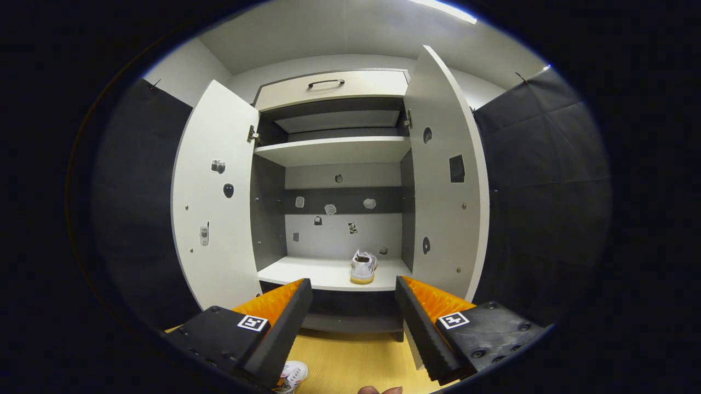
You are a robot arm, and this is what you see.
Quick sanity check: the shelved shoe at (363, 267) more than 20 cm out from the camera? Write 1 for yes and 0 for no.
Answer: 1
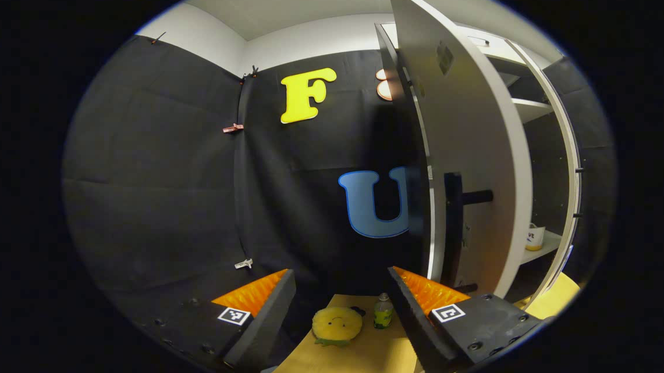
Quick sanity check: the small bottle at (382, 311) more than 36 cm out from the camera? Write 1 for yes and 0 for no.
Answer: 1
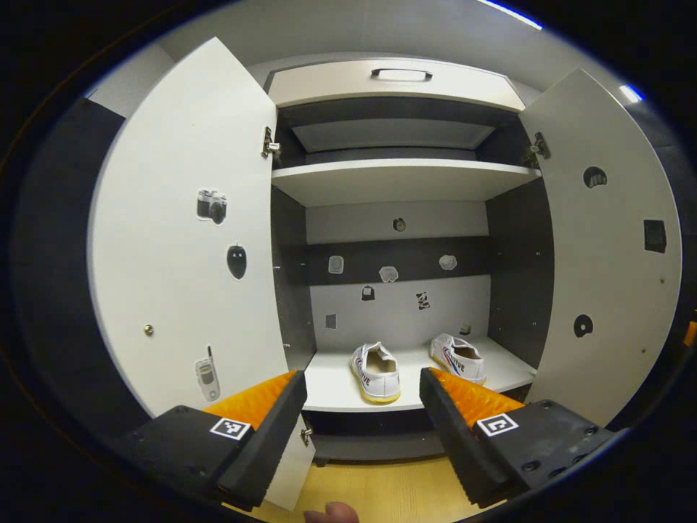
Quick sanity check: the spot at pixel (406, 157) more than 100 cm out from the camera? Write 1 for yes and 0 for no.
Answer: 0
